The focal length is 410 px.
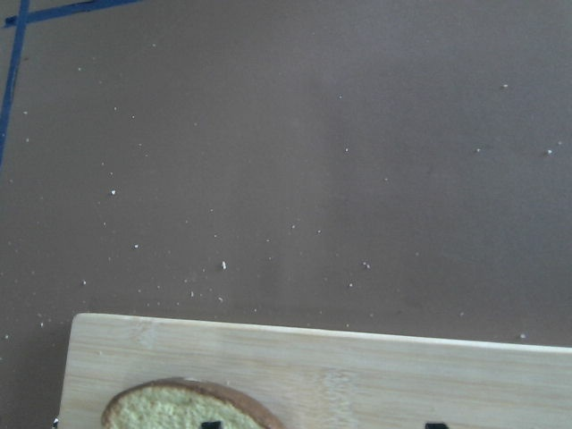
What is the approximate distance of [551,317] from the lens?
0.666 ft

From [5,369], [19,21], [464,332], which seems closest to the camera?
[464,332]

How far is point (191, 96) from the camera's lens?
28.6 centimetres

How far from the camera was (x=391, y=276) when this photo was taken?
8.96 inches

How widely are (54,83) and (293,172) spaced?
211 millimetres

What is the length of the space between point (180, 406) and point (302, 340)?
6.9 cm

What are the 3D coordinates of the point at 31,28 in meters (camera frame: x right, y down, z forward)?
(-0.212, -0.154, 0.341)

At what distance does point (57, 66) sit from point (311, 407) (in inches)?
12.23

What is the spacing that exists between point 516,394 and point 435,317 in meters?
0.048

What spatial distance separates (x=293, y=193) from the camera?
0.828 ft

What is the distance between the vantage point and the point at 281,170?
0.258 m

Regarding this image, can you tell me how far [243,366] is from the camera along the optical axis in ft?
0.730

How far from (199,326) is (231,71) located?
0.168 metres

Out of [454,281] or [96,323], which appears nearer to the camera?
[454,281]

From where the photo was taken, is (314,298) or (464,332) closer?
(464,332)

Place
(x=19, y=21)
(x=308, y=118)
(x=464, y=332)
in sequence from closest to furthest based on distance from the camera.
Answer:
(x=464, y=332), (x=308, y=118), (x=19, y=21)

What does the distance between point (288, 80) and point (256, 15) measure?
2.27 inches

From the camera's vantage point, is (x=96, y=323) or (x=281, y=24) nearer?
(x=96, y=323)

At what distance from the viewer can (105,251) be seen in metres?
0.279

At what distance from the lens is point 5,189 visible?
1.029 feet

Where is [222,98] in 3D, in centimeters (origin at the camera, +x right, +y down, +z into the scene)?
(-4.4, -7.7, 27.9)

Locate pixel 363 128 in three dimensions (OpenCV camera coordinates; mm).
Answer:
(46, -51, 249)

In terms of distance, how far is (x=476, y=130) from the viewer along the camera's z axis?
23.1 centimetres
